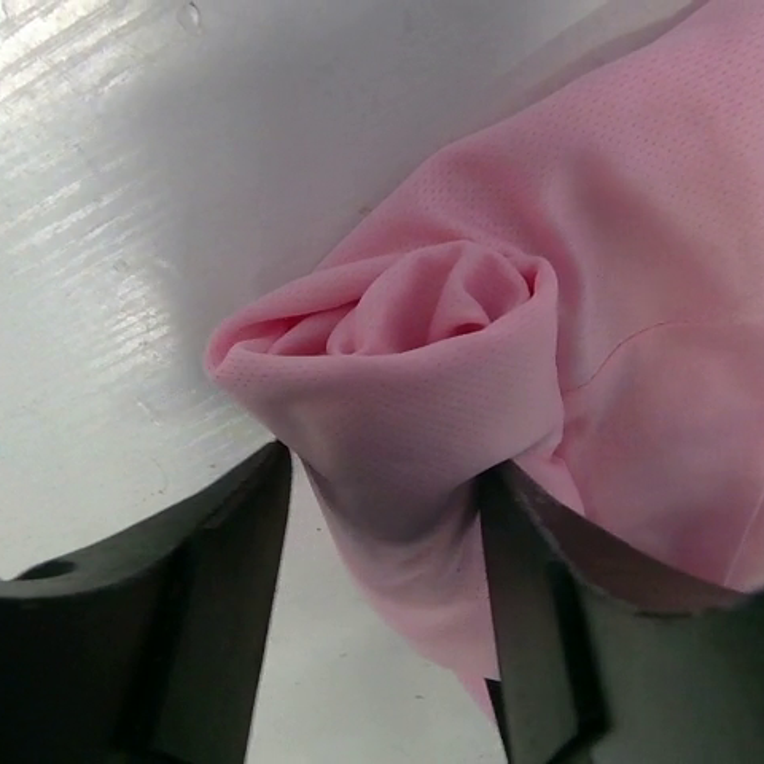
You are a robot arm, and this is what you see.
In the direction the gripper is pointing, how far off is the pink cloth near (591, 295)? 2.3 centimeters
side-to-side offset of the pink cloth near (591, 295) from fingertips right: 4.6 centimeters
